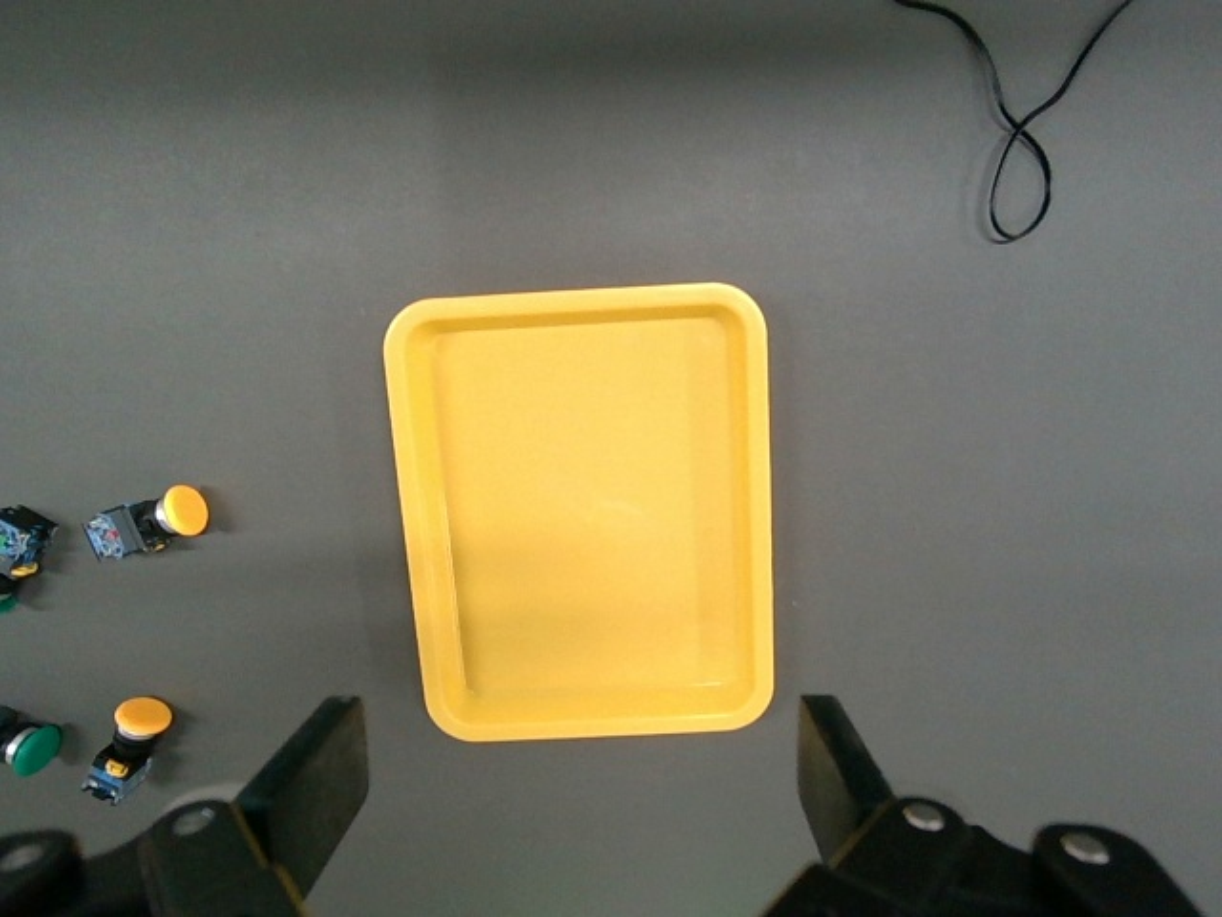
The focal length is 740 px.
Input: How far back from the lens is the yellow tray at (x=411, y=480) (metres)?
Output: 0.528 metres
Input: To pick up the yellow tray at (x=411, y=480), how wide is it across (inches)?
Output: 10.4 inches
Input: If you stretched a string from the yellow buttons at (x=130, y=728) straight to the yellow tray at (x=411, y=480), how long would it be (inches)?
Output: 12.1 inches
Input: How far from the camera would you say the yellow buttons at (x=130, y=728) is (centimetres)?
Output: 57.1 centimetres
